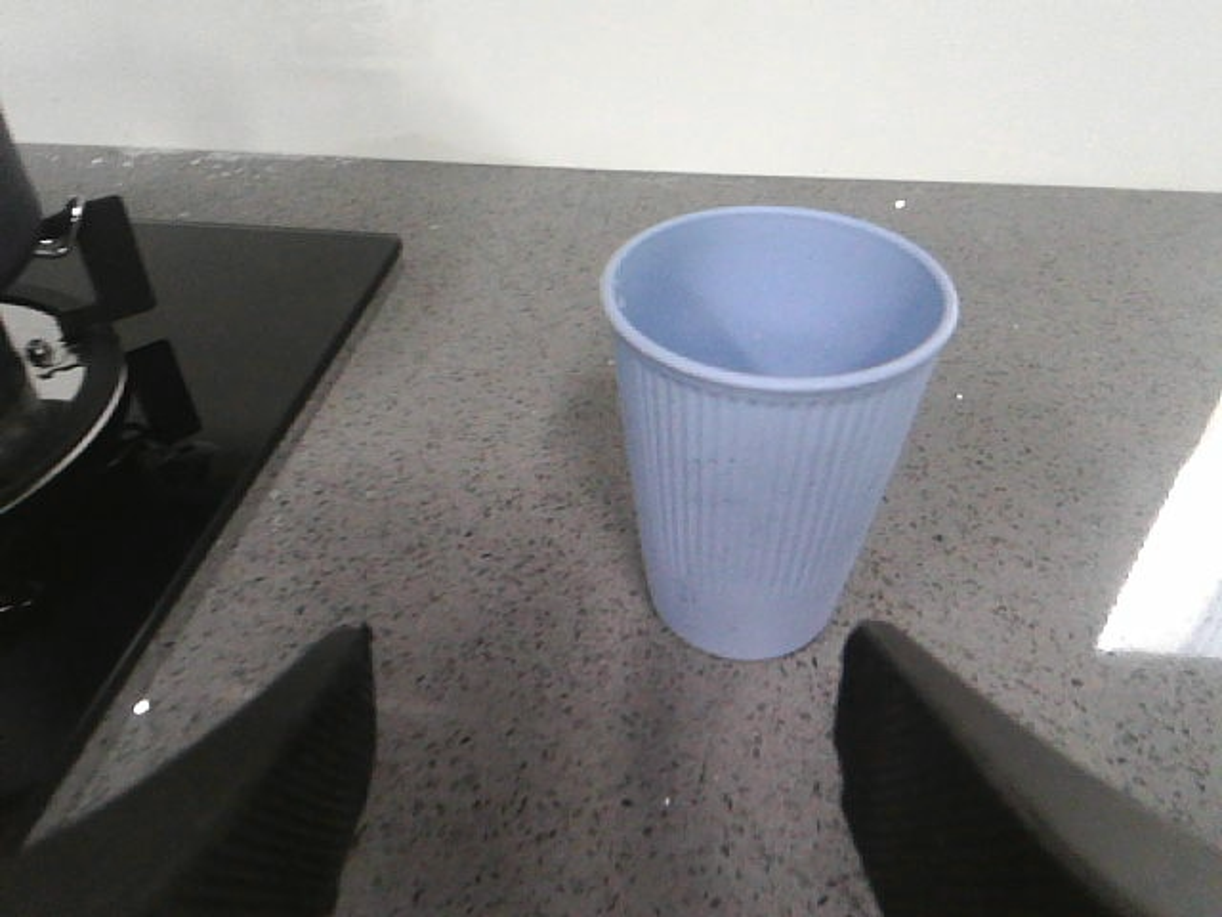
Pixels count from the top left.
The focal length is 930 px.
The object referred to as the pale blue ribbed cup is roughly 11 cm long.
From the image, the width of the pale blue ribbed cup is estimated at 7 cm.
